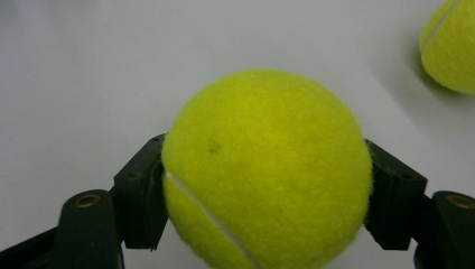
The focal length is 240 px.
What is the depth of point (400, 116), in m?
0.163
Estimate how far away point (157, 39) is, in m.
0.180
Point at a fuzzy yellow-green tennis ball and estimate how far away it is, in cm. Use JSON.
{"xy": [268, 183], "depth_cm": 5.9}
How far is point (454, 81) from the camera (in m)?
0.145
